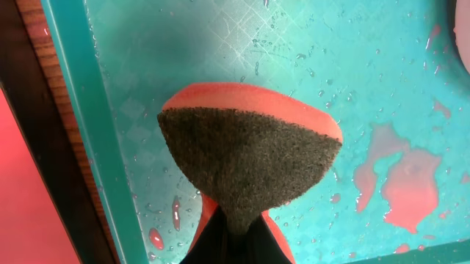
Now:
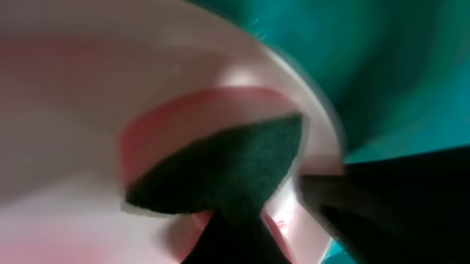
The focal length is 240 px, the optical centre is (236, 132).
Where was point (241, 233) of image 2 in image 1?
on the gripper
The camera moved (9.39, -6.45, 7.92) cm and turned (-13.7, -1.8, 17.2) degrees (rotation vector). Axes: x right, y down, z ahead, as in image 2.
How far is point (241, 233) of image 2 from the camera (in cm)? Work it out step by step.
In image 1: it moves with the camera, so can't triangulate
Depth by eye ≈ 7.1 cm
